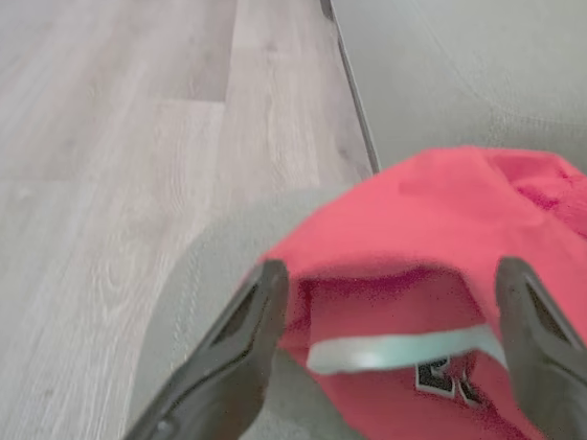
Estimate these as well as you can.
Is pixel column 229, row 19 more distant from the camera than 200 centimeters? No
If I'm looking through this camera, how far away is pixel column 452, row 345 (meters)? Looks like 0.174 meters.
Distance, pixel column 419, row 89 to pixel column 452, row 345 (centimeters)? approx 55.3 centimeters
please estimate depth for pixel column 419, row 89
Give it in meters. It's roughly 0.671 meters from the lens.
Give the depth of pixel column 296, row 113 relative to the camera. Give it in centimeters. Close to 119.9 centimeters.
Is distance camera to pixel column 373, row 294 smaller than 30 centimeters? Yes
